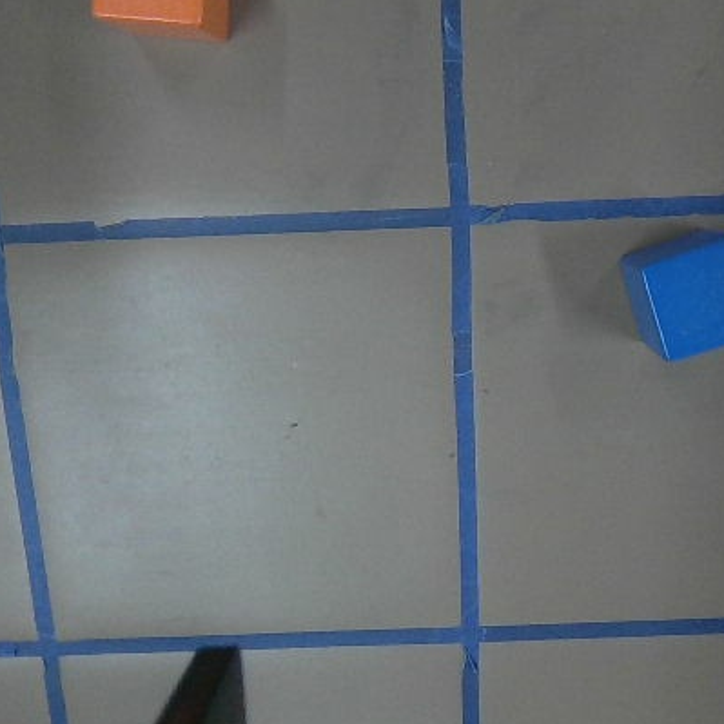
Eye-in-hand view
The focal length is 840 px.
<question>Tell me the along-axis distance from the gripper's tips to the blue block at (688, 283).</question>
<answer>Approximately 243 mm.</answer>
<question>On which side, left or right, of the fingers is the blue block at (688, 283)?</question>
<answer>Right.</answer>
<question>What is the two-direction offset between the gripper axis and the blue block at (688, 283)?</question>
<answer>107 mm to the right, then 65 mm up.</answer>
